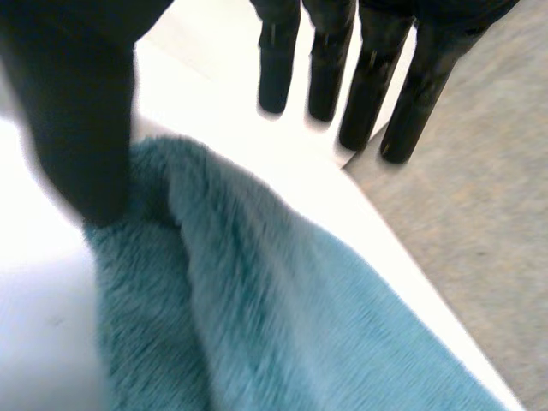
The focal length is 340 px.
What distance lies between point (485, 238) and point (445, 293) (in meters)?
0.12

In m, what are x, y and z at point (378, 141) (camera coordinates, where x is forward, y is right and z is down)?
(0.796, 0.255, -0.144)

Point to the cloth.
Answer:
[282, 318]

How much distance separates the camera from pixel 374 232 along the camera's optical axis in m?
0.62

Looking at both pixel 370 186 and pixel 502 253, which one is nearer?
pixel 502 253

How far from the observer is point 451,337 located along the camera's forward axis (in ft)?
1.63

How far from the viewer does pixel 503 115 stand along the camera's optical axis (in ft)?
2.03

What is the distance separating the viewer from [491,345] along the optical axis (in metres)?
0.52

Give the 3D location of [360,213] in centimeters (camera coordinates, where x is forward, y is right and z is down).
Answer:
(64.3, 17.1, 2.1)

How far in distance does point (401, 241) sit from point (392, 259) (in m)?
0.12

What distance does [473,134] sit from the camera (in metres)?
0.65

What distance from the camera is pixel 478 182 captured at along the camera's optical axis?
0.61 meters

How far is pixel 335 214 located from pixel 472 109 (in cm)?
38.2

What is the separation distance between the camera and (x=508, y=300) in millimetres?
525

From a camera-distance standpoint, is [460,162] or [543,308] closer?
[543,308]

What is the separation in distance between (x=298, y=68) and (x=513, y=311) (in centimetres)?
54.0

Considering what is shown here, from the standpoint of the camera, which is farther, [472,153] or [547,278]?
[472,153]

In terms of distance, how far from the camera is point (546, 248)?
51.1 centimetres
